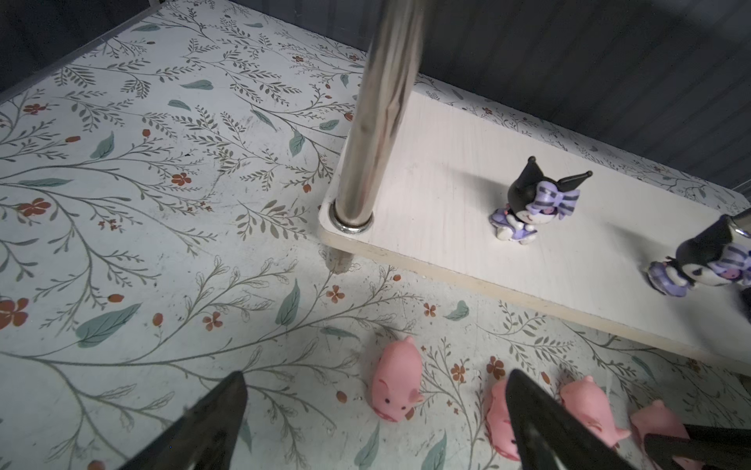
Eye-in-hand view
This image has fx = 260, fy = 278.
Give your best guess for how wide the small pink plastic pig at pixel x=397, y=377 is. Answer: About 32 mm.
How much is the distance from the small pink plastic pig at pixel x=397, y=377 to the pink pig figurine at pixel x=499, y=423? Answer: About 80 mm.
